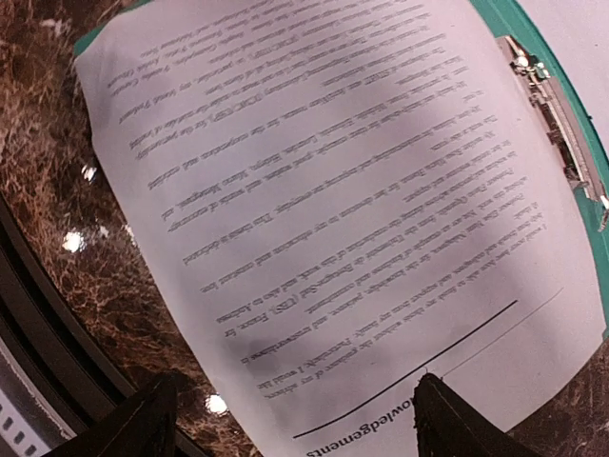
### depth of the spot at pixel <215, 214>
approximately 131 millimeters

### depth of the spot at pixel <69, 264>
approximately 132 millimeters

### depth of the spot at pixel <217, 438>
approximately 134 millimeters

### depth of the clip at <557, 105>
approximately 142 millimeters

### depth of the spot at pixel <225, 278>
approximately 131 millimeters

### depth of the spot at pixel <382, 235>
approximately 135 millimeters

